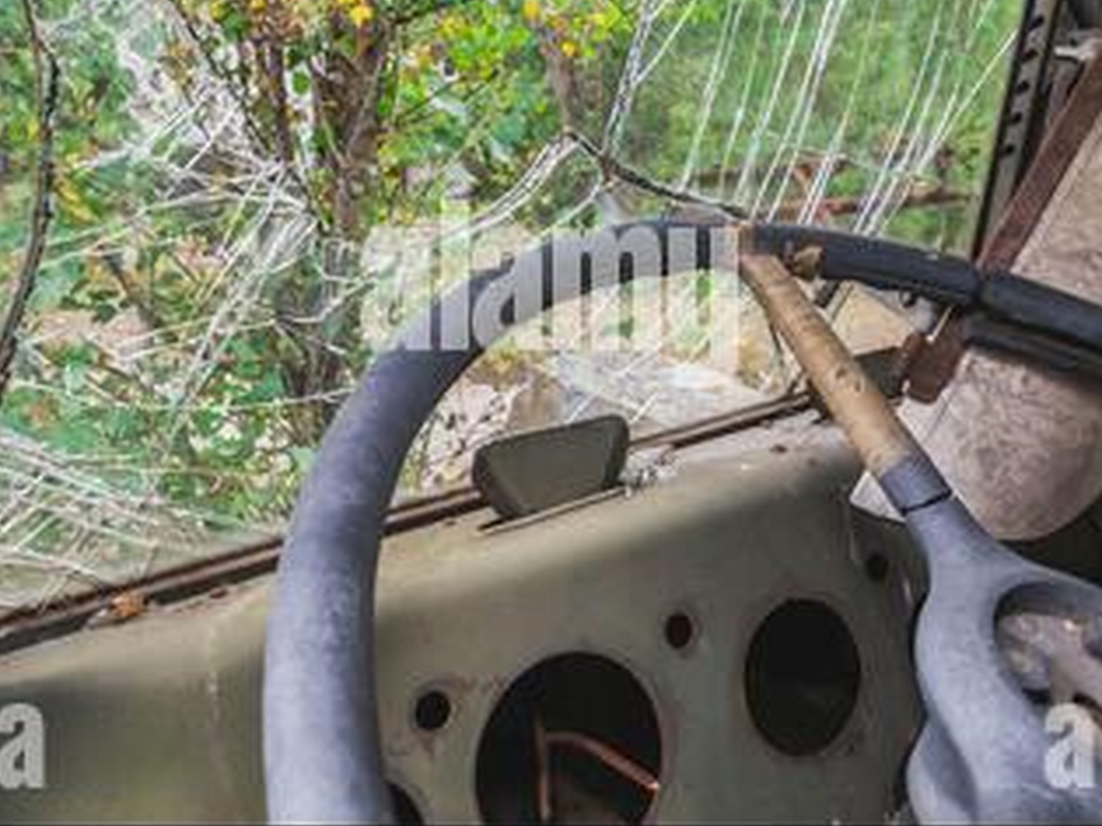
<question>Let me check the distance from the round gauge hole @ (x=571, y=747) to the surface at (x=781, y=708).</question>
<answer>12.6 cm</answer>
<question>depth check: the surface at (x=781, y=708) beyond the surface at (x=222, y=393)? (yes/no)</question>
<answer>No</answer>
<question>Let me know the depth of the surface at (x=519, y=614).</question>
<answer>75.5 cm</answer>
